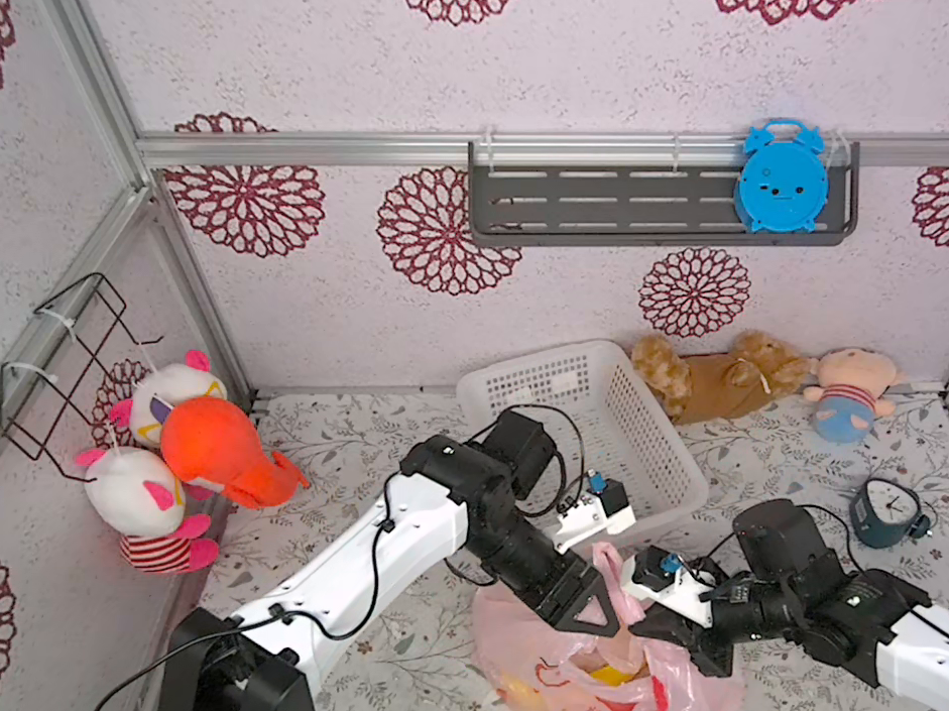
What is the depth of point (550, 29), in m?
0.858
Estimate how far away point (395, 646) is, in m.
0.951
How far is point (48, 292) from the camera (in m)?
0.814
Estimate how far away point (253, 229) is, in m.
1.050
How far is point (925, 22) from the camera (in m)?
0.849
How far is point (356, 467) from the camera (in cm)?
113.6
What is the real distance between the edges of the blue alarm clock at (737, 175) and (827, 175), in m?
0.109
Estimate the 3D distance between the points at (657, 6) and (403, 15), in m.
0.283
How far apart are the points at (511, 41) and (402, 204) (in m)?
0.262
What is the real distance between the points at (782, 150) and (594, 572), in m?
0.581
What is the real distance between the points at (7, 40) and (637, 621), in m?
0.855
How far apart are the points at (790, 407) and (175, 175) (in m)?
0.948
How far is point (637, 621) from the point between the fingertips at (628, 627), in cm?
2.5
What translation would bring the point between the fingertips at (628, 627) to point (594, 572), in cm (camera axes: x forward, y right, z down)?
-7.5, -3.8, -6.8
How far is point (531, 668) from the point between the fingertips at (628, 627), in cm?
11.1
